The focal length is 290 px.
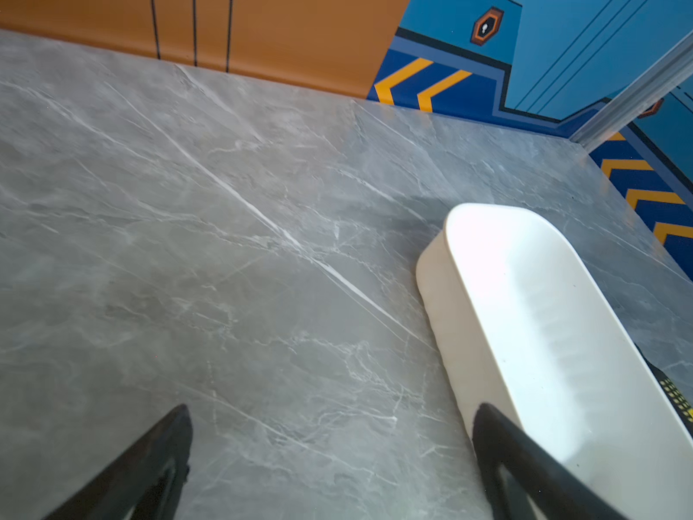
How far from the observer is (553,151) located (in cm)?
59.6

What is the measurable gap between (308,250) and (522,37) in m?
0.482

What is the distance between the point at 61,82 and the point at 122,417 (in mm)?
274

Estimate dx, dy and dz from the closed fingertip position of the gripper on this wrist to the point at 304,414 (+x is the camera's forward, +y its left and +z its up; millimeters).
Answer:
(103, 25, -48)

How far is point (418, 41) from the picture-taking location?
40.8 cm

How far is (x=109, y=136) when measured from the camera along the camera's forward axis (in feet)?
0.787

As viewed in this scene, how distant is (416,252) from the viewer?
1.022 ft

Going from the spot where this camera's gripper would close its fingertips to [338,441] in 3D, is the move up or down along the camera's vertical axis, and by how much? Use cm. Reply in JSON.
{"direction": "down", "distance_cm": 6.5}

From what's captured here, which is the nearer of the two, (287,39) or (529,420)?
(529,420)

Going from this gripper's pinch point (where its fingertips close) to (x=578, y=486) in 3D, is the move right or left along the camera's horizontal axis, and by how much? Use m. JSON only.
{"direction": "right", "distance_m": 0.054}

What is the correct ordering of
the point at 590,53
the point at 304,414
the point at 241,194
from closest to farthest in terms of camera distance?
the point at 304,414 < the point at 241,194 < the point at 590,53

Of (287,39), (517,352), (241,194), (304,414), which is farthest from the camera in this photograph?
(287,39)

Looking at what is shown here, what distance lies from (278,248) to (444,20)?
1.251ft

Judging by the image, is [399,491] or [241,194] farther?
[241,194]

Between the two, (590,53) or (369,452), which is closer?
(369,452)

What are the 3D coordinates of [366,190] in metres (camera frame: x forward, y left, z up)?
(0.329, -0.022, 0.074)

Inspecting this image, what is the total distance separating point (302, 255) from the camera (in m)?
0.257

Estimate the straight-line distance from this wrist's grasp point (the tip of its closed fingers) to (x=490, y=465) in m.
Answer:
0.048

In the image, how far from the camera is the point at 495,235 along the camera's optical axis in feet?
1.057

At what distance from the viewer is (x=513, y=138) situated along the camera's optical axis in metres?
0.553

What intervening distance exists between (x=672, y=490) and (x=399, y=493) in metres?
0.209

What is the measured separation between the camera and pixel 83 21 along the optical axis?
284mm

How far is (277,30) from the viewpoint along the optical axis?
345 millimetres

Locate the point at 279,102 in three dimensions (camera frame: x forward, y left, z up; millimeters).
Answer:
(344, 81, 176)

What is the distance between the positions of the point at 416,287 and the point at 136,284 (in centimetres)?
23.2

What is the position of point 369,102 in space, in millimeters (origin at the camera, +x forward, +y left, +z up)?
(424, -32, 215)

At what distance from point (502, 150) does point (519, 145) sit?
67mm
